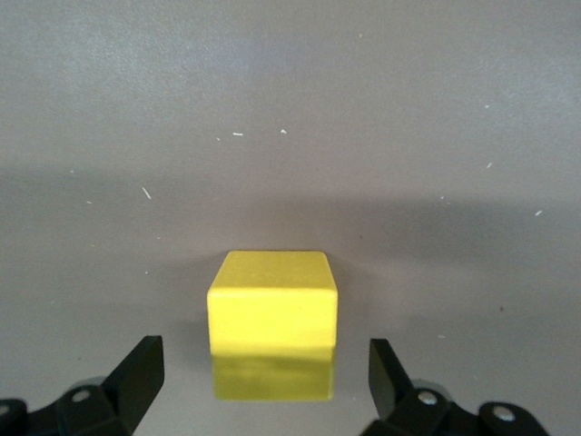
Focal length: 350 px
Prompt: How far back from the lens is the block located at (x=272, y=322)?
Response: The distance from the camera to the block located at (x=272, y=322) is 0.133 metres.

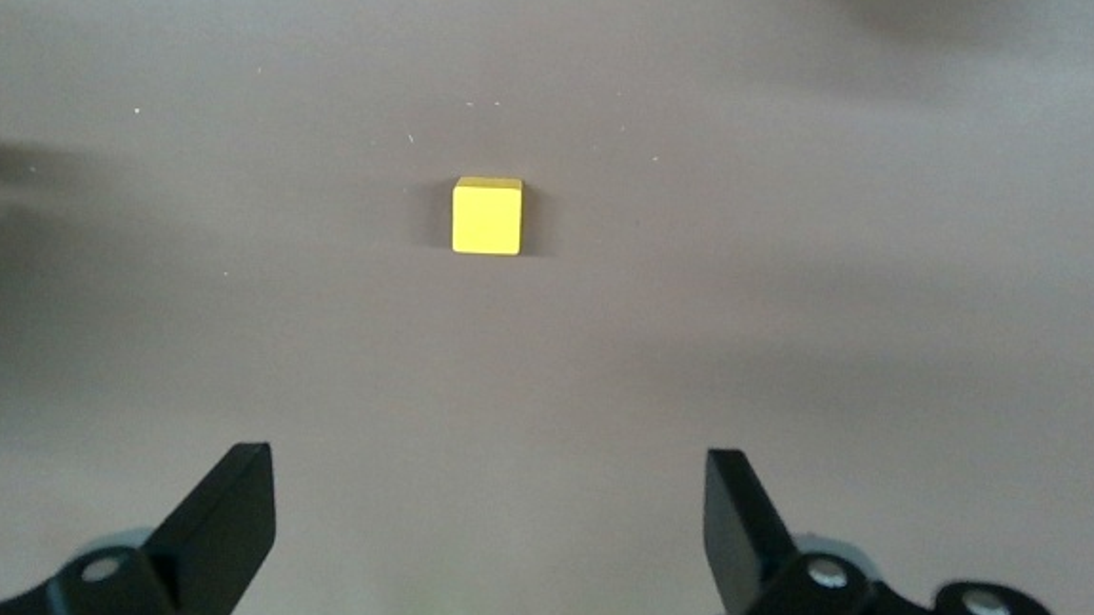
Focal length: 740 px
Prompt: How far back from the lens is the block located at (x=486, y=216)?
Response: The distance from the camera to the block located at (x=486, y=216) is 0.542 metres.

